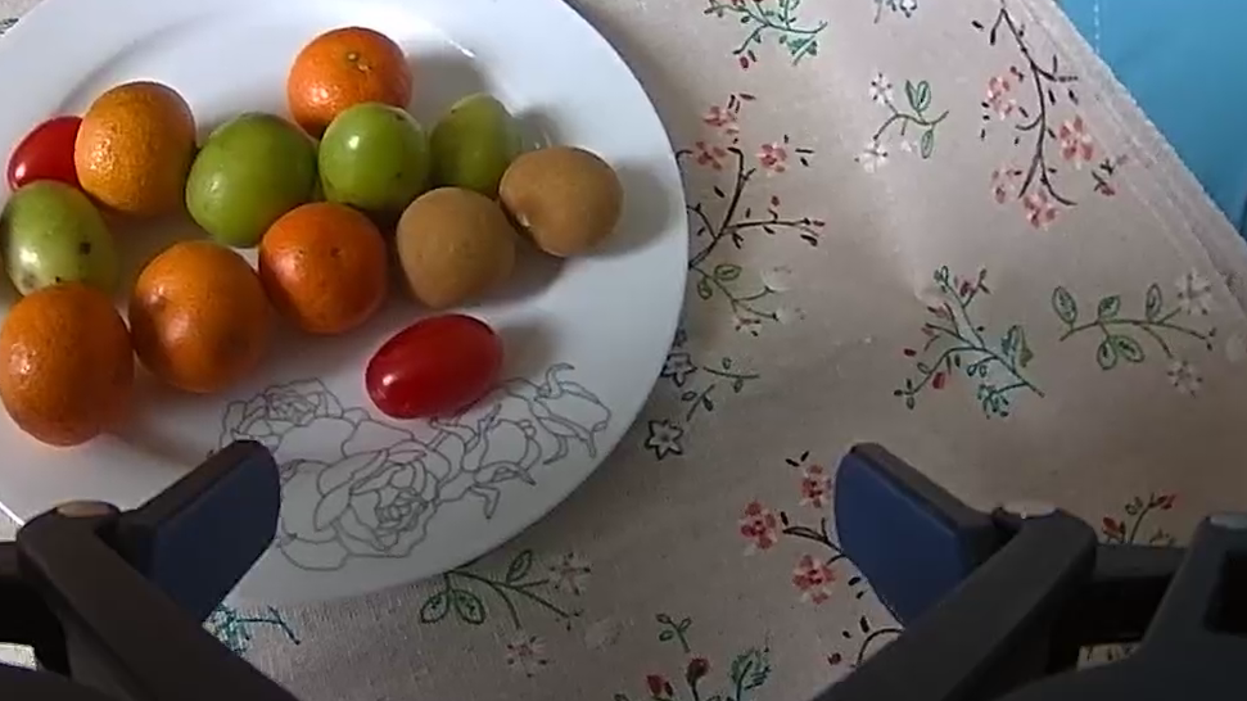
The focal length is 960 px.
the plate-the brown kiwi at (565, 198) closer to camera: the brown kiwi
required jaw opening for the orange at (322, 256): 2.8 cm
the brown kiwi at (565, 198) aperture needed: 2.8 cm
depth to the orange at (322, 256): 20.4 cm
